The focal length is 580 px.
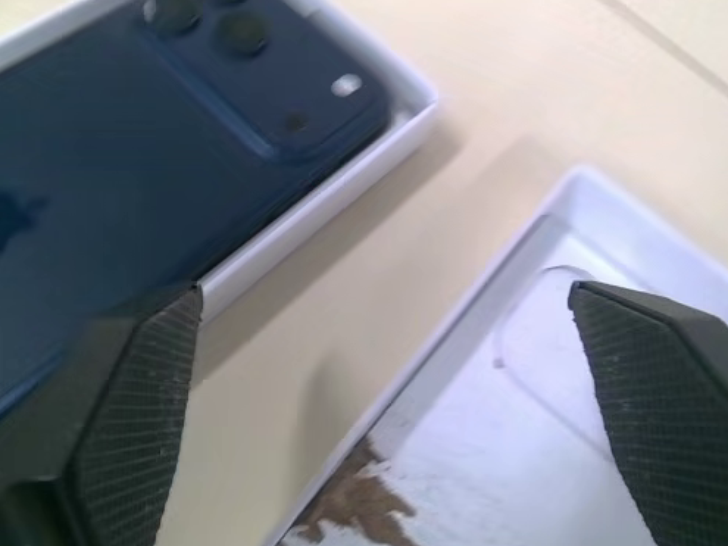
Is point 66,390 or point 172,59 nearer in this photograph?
point 66,390

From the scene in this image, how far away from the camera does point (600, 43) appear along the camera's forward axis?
244 mm

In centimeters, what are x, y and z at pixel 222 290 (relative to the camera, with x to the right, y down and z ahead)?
(-3.8, 0.5, 15.4)

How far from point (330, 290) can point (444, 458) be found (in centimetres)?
5.8

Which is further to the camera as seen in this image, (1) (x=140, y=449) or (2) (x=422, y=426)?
(2) (x=422, y=426)

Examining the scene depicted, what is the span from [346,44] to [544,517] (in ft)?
0.532

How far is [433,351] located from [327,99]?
8.2 cm

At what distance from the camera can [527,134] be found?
215mm

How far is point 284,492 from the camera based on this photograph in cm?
14.9

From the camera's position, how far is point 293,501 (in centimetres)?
14.8

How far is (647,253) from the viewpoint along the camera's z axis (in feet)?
0.638

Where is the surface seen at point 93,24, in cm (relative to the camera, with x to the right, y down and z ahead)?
(-8.1, -7.5, 16.7)

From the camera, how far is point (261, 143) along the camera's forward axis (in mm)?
163

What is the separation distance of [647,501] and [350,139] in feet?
0.408

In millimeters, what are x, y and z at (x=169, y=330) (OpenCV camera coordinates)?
(-29, 8, 84)

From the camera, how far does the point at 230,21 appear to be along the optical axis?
17.6cm

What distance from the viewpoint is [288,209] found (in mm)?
162

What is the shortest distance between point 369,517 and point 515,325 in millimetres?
71

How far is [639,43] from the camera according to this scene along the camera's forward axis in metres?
0.248

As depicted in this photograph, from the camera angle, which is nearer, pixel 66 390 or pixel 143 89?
pixel 66 390
